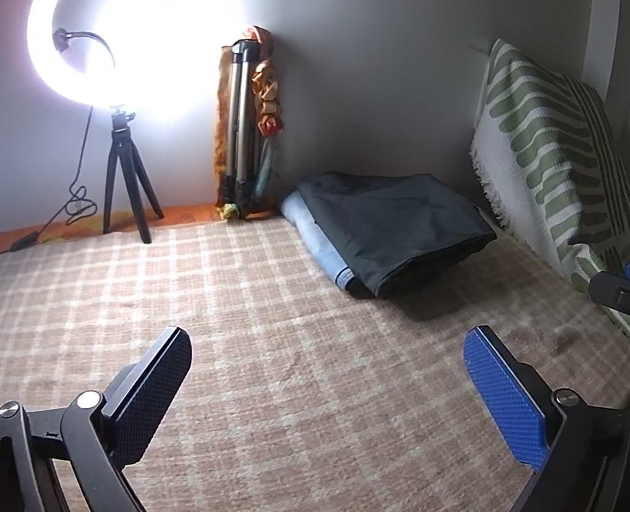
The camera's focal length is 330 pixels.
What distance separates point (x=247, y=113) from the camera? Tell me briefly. Along the camera's viewing axis, point (x=247, y=113) is 477 mm out.
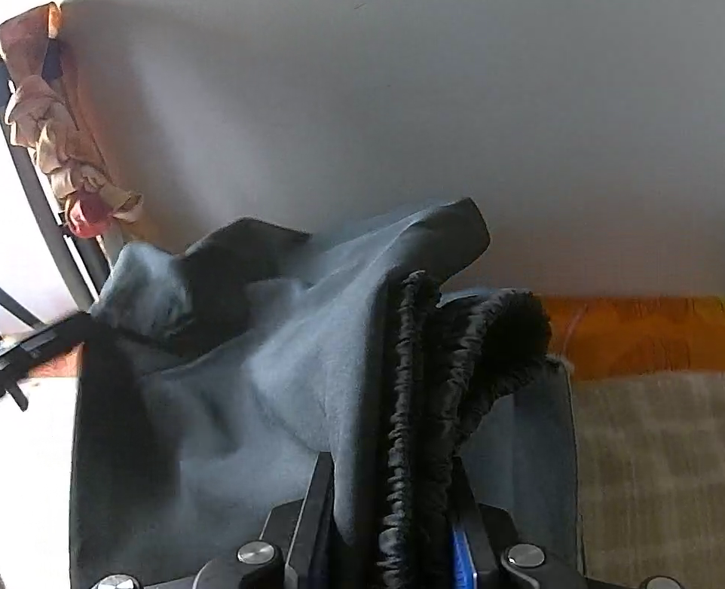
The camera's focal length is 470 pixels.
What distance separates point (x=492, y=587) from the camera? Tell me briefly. Along the camera's viewing axis, point (x=492, y=587) is 67 mm out.
